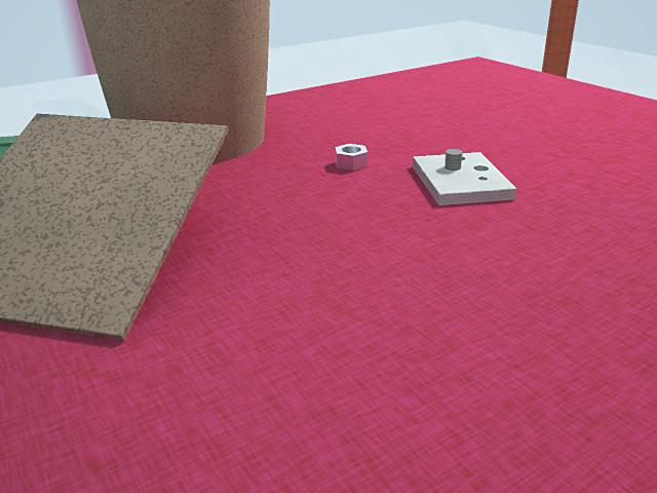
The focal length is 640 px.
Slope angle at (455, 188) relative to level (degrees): 2
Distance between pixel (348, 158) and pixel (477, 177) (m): 0.11
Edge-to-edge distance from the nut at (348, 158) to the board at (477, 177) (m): 0.04
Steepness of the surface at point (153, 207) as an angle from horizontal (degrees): 21
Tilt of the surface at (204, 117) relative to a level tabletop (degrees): 83
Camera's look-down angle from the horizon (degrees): 29
